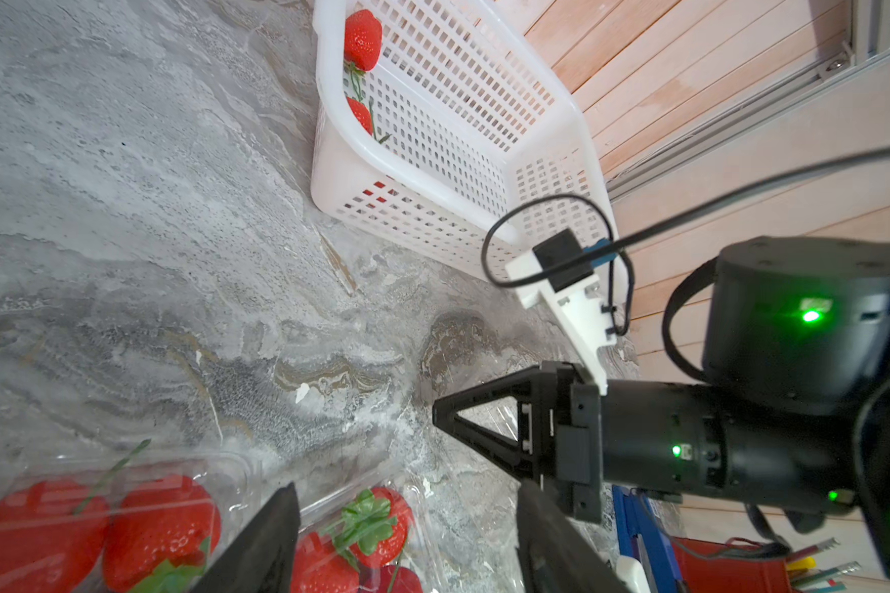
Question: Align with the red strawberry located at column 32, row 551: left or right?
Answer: left

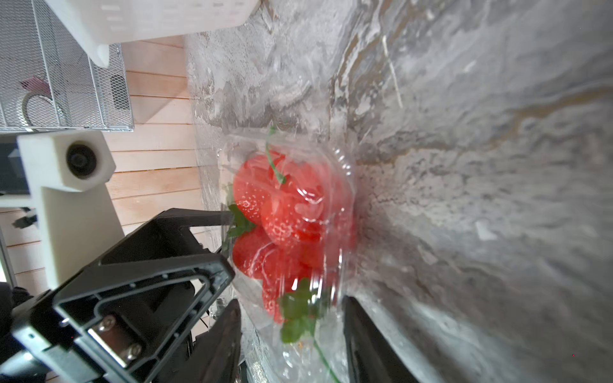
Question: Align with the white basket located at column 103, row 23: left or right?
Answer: left

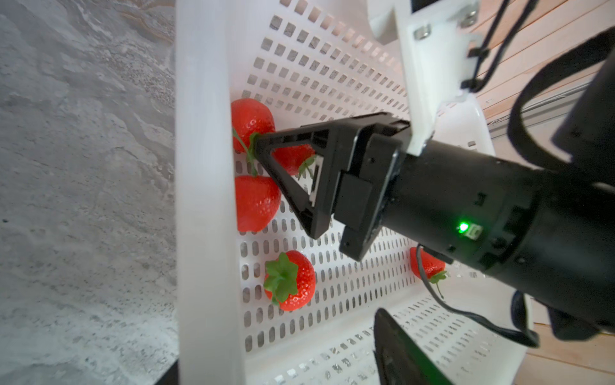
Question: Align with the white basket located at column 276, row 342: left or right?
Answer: left

